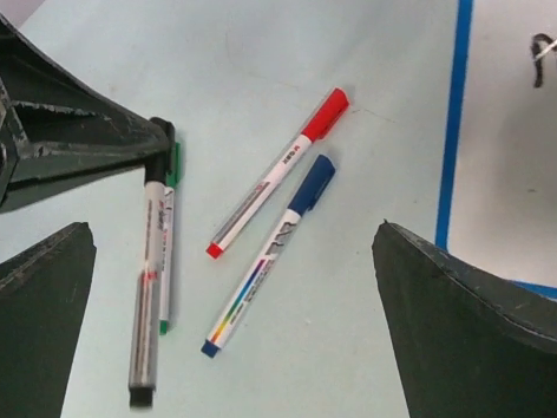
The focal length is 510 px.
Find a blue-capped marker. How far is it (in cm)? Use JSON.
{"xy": [321, 171], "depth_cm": 32.3}
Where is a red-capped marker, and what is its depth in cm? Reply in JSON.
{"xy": [334, 104], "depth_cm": 34.3}
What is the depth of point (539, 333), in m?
0.072
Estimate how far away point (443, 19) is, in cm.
35.8
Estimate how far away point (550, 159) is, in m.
0.217
